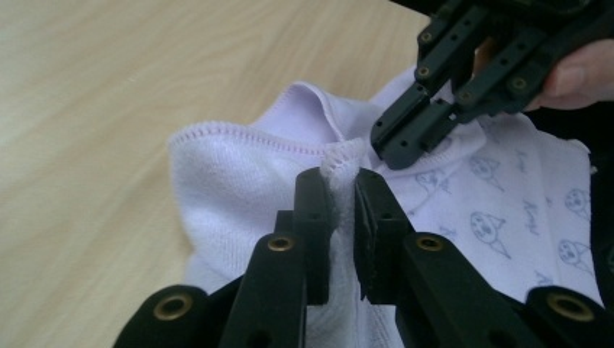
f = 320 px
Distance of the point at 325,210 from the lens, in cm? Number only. 8.2
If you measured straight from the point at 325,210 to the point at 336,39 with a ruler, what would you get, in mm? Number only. 266
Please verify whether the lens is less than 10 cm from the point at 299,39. no
